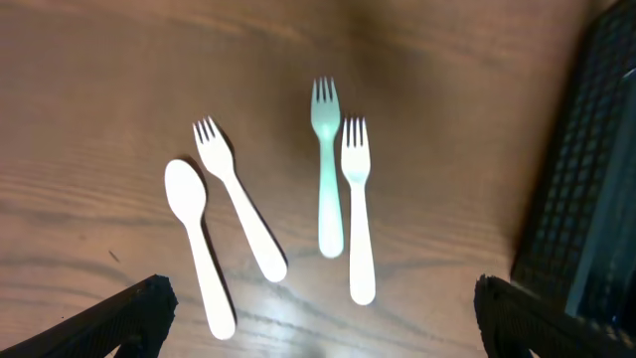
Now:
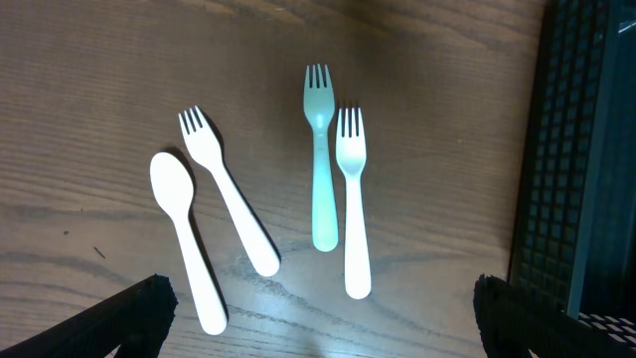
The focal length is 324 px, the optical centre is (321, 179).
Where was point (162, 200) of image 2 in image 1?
[175, 207]
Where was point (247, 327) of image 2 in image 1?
[255, 332]
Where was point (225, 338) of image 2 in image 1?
[233, 343]
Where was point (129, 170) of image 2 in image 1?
[144, 178]
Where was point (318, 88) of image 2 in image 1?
[324, 100]
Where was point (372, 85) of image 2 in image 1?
[375, 97]
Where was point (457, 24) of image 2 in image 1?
[456, 40]
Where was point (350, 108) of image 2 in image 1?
[355, 120]
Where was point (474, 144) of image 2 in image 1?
[474, 154]
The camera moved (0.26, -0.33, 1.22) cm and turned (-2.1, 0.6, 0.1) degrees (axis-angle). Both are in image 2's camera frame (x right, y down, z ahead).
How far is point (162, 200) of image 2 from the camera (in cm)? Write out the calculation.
In image 1: (175, 207)
Lens distortion: small
Corrected for the turn = (175, 207) rotated by (2.1, -0.6, -0.1) degrees = (171, 195)
Shift in x = 171 − 162 = 9 px, too small to triangulate
Depth by eye ≈ 27.3 cm
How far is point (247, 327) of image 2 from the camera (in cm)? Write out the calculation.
In image 1: (255, 332)
Lens distortion: small
Corrected for the turn = (255, 332) rotated by (2.1, -0.6, -0.1) degrees = (253, 318)
Shift in y = 318 − 327 = -9 px, too small to triangulate
Depth by eye ≈ 28.0 cm
